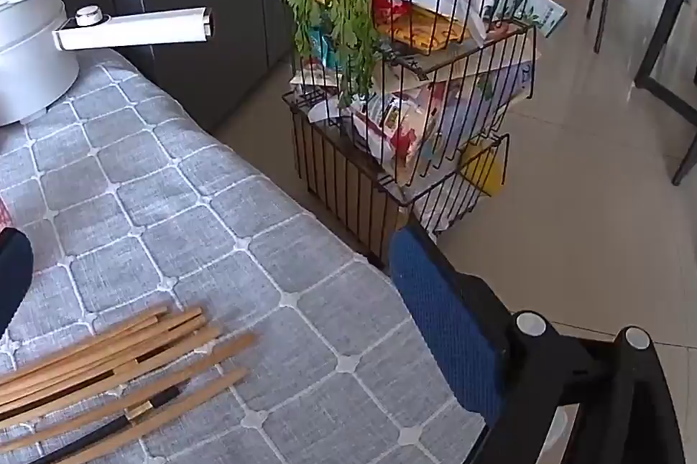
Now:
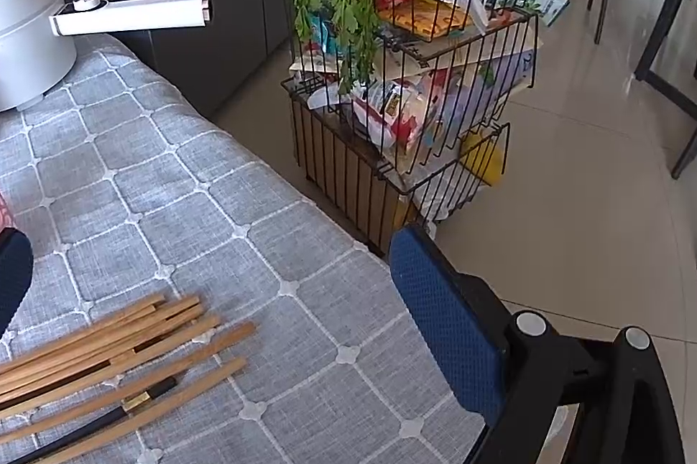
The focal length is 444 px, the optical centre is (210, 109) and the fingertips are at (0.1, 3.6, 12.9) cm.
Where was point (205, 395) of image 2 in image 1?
[206, 404]
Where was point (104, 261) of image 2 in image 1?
[107, 273]
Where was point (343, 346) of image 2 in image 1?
[343, 356]
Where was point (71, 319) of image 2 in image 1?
[75, 330]
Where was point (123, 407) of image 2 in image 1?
[126, 416]
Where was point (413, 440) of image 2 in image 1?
[412, 448]
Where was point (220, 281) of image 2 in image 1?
[221, 293]
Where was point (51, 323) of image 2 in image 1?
[55, 334]
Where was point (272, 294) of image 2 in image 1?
[273, 306]
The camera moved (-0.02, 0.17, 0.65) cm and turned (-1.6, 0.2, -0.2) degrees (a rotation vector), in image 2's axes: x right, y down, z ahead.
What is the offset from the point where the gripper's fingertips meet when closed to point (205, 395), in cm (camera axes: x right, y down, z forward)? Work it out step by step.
Match in image 1: (206, 404)
Lens distortion: too large to triangulate
Depth ~ 24.5 cm
Right of the camera ~ -0.4 cm
Down from the camera ~ 18.6 cm
From the fingertips = (right, down, depth) - fingertips = (-0.4, 18.6, 24.5) - (0.1, 3.6, 12.9) = (-0.5, 15.0, 11.6) cm
Would the fingertips close on that exact spot? no
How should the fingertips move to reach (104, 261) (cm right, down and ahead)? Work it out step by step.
Match in image 1: (107, 273)
Lens distortion: small
With the camera's turn undone = (107, 273) rotated by (1.6, -0.2, 0.2) degrees = (106, 259)
Shift in x = 106 - 104 = 2 px, too small to triangulate
Depth ~ 35.5 cm
Right of the camera ~ -9.1 cm
Down from the camera ~ 13.0 cm
From the fingertips = (right, down, depth) - fingertips = (-9.1, 13.0, 35.5) - (0.1, 3.6, 12.9) = (-9.2, 9.4, 22.6) cm
Would the fingertips close on that exact spot? no
